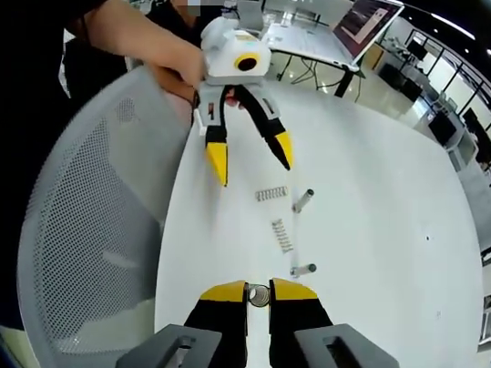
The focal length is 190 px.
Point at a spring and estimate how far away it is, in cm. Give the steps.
Location: (277, 225)
Edges: (275, 221), (288, 252)
Size in pixels = √((288 − 275)² + (252 − 221)²) = 34 px
Real size ≈ 5.2 cm
Distance from the camera = focal length × real size ÷ size in pixels = 190 × 5.2 ÷ 34 = 29.1 cm
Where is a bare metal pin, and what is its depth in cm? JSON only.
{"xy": [301, 202], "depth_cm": 28.3}
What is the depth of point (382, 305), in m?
0.248
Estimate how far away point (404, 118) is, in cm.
229.5
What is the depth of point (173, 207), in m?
0.281
